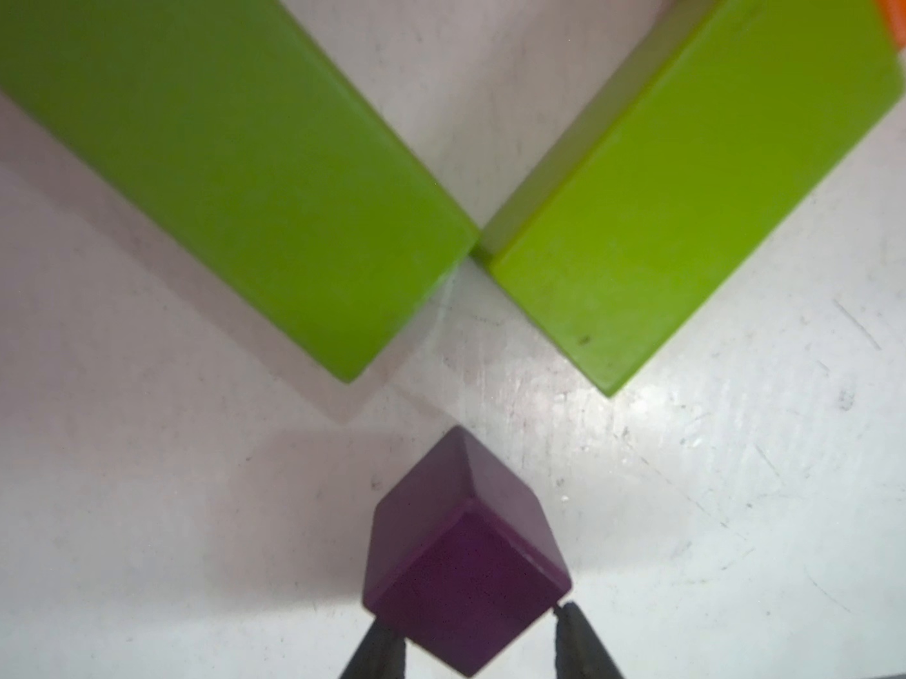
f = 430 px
the purple cube @ [464, 556] vertical offset from gripper line, tool frame: up: 2.6 centimetres
the purple cube @ [464, 556] lateral position vs fingertips: left: 0.2 centimetres
the purple cube @ [464, 556] range from camera: 7.8 centimetres
